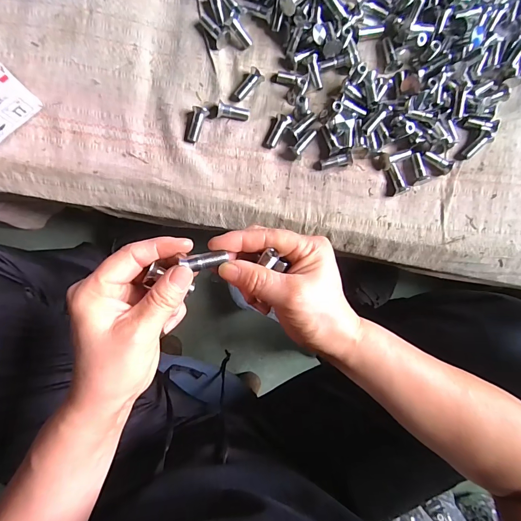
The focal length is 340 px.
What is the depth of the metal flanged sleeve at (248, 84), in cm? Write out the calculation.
Opposite edges: (259, 71), (236, 102)
Real span ≈ 4.3 cm
Apparent span = √((259 − 236)² + (102 − 71)²) = 39 px
Depth = focal length × real span / apparent span = 340 × 4.3 / 39 = 37.5 cm
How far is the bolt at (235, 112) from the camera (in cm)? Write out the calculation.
Opposite edges: (217, 108), (248, 118)
Real span ≈ 3.6 cm
Apparent span = √((248 − 217)² + (118 − 108)²) = 33 px
Depth = focal length × real span / apparent span = 340 × 3.6 / 33 = 37.1 cm
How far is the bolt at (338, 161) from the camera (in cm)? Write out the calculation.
Opposite edges: (320, 164), (352, 158)
Real span ≈ 3.6 cm
Apparent span = √((352 − 320)² + (164 − 158)²) = 33 px
Depth = focal length × real span / apparent span = 340 × 3.6 / 33 = 37.1 cm
